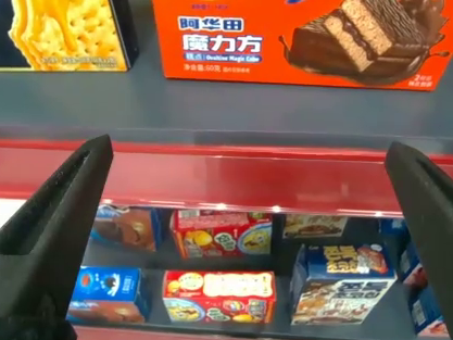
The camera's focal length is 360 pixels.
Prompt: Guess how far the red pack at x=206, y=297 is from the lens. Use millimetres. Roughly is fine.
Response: About 469 millimetres.

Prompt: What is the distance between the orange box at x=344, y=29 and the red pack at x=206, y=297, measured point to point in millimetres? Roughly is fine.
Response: About 368 millimetres apart.

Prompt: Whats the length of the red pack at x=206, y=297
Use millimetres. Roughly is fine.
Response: It measures roughly 147 millimetres.

